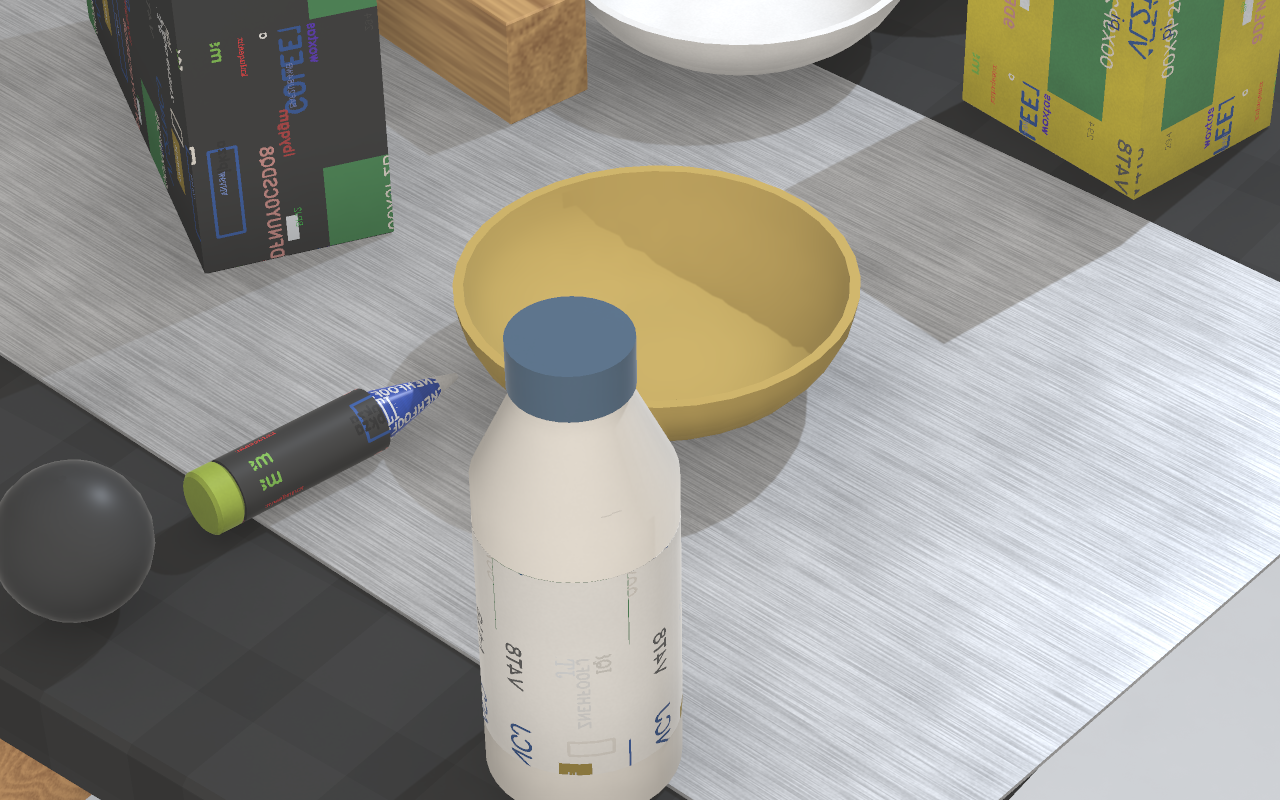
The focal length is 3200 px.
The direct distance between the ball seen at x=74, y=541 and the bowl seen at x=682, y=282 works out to 8.4 in.
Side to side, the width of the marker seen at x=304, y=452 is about 0.7 in.
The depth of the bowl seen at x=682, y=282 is 37.1 in.
